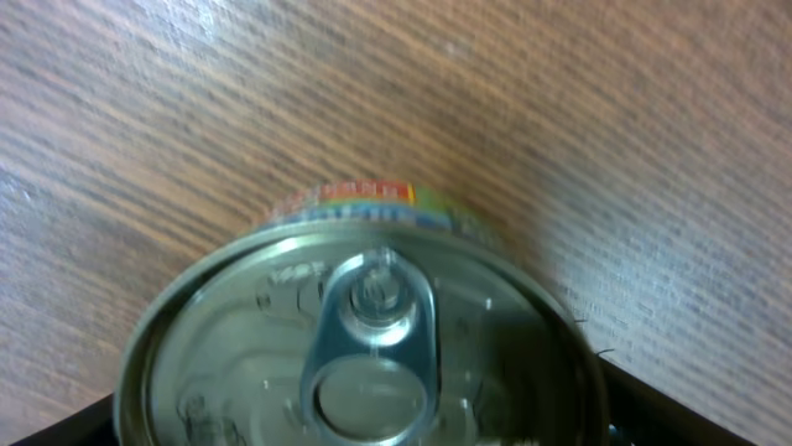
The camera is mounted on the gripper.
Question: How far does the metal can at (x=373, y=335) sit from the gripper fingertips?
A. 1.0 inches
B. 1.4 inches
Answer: B

